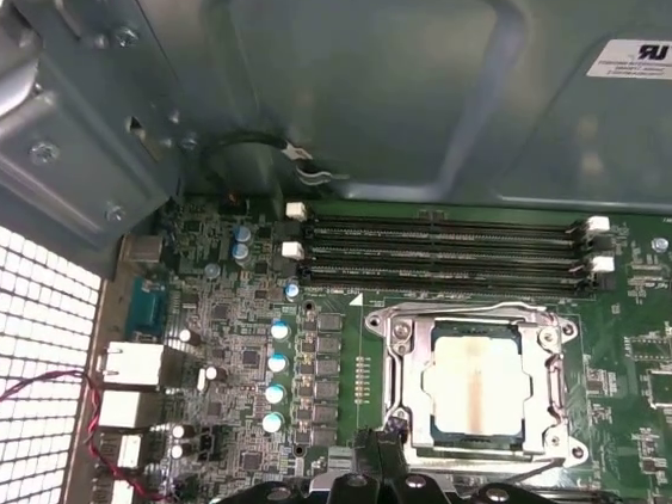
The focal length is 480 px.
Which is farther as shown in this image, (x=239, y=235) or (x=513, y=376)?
(x=239, y=235)

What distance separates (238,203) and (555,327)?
16.8 cm

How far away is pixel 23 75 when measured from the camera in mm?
117

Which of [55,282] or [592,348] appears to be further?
[592,348]

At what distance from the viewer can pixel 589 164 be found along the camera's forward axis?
20.7cm

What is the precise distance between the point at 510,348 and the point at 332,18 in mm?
162

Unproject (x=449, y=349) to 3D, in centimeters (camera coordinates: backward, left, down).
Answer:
(-22.0, -5.3, 4.6)

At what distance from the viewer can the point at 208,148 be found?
0.654 feet

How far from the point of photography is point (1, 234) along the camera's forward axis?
5.66 inches

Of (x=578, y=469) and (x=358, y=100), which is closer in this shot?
(x=358, y=100)

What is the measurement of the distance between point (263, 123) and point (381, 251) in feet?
0.29

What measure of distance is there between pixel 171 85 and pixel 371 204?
0.386ft

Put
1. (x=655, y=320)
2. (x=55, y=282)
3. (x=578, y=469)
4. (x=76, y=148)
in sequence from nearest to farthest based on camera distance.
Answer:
(x=76, y=148) < (x=55, y=282) < (x=578, y=469) < (x=655, y=320)

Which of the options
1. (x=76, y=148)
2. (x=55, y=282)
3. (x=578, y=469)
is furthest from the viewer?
(x=578, y=469)

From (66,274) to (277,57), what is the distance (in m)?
0.11

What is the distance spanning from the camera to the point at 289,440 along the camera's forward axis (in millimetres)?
216

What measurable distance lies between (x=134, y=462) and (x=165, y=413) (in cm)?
2.6

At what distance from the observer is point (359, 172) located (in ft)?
0.76

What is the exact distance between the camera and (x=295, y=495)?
103 millimetres

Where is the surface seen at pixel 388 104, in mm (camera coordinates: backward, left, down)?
(-178, -20, -55)

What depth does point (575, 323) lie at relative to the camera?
230 millimetres

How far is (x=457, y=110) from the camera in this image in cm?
17.8

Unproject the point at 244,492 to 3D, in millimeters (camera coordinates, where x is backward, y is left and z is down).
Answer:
(-102, 20, 53)
